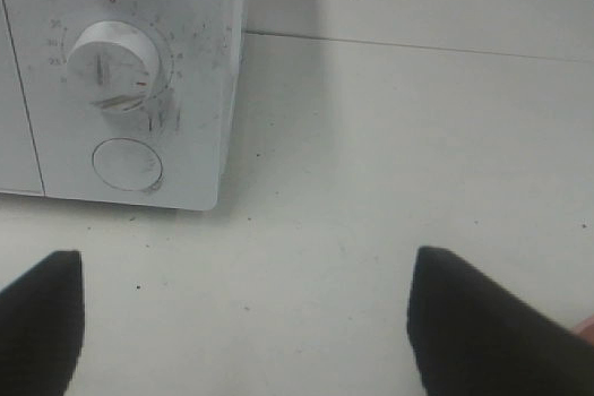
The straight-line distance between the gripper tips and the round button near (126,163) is 7.1 in.
